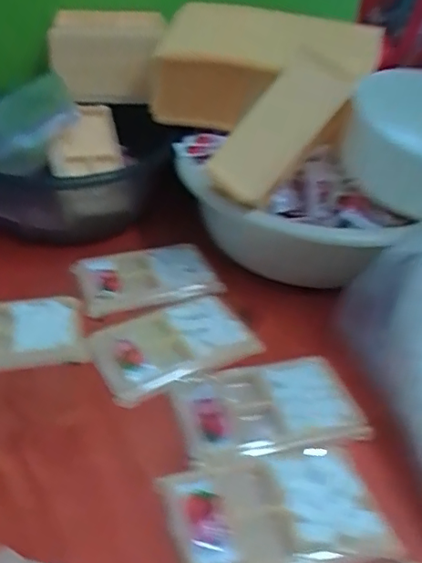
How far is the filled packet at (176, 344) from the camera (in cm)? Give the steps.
Endpoints: (99, 373), (237, 316)
Actual span ≈ 13.0 cm
Apparent span = √((237 - 99)² + (373 - 316)²) = 149 px
Focal length ≈ 530 px
Depth = focal length × actual span / apparent span = 530 × 13.0 / 149 = 46.2 cm
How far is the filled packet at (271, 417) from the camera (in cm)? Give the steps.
Endpoints: (178, 422), (351, 396)
Actual span ≈ 13.7 cm
Apparent span = √((351 - 178)² + (422 - 396)²) = 175 px
Depth = focal length × actual span / apparent span = 530 × 13.7 / 175 = 41.5 cm
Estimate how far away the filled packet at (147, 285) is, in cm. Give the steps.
Endpoints: (79, 290), (209, 264)
Actual span ≈ 13.3 cm
Apparent span = √((209 - 79)² + (290 - 264)²) = 133 px
Depth = focal length × actual span / apparent span = 530 × 13.3 / 133 = 53.0 cm
